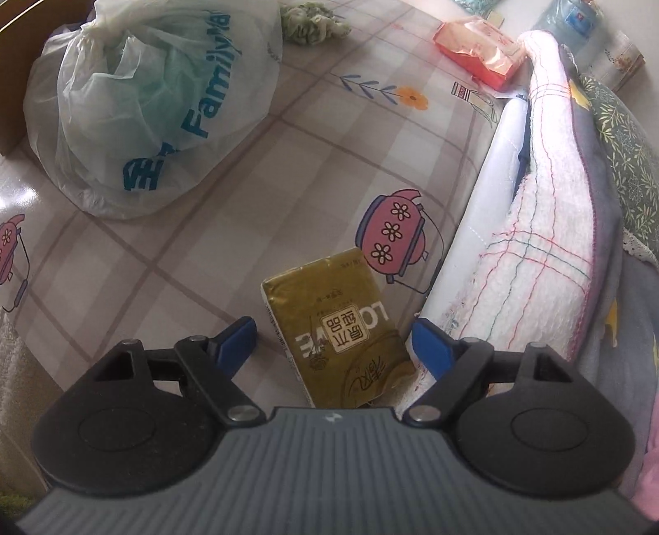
Input: Need depth of the spot at (536,255) from the camera. A rough figure will do. Tell me briefly.
Output: It's 16 cm away.
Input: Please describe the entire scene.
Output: A black gripper with blue pads is positioned over a checked surface decorated with pink lantern-like designs, with a gold packet between its jaws. A tied, translucent bag with blue lettering rests in the upper left, and a red and pale packet lies near the top right. Various fabrics, including a white one with coloured stitching, are gathered along the right side.
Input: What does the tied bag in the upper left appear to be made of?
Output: It appears to be made of thin, translucent plastic.
Input: Give me the depth of the point at (411,390). A rough figure will do. Tell me briefly.
Output: I'd estimate 14 cm.
Input: depth of the gold tissue pack at (330,321)
A rough figure will do. Tell me briefly.
Output: The gold tissue pack at (330,321) sits about 14 cm away.
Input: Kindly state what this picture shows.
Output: The picture shows a gripper reaching towards a gold packet on a patterned, checked surface, with a plastic bag and assorted fabrics nearby.
Input: If I'm looking through this camera, how far away is the point at (106,228)? A rough figure will do. Tell me briefly.
Output: 16 cm from the camera.
